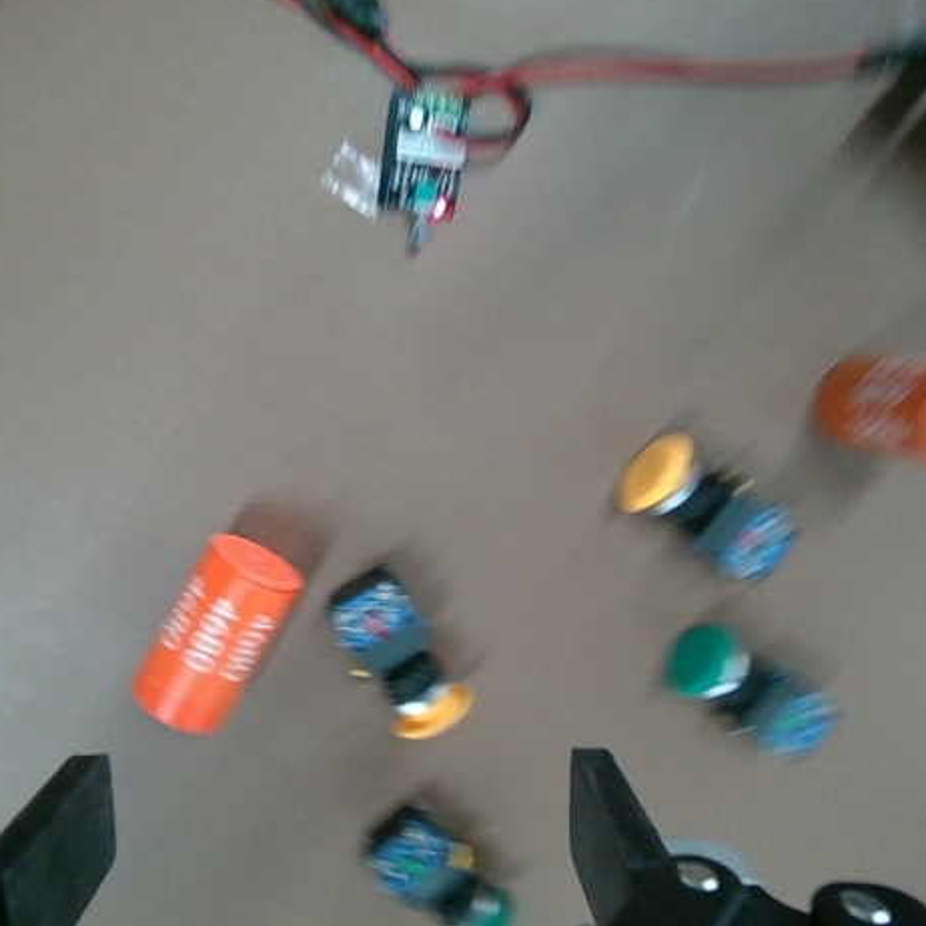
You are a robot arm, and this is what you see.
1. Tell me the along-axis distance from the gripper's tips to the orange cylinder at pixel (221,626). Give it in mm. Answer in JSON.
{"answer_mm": 169}
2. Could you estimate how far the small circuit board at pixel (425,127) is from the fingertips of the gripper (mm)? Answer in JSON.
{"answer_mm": 277}
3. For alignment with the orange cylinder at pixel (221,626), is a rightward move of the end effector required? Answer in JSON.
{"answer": false}
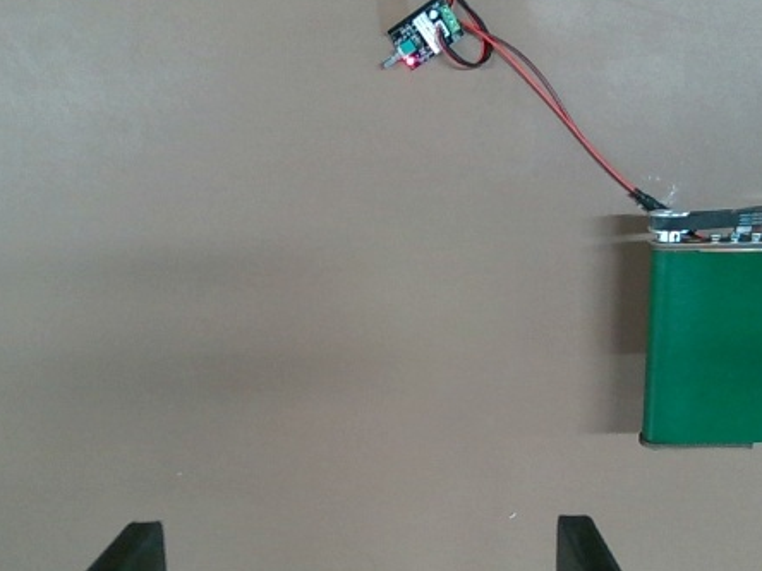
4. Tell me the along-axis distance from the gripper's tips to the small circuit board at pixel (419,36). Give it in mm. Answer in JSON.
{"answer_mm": 360}
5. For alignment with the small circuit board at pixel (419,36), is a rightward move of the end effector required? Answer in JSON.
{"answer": true}
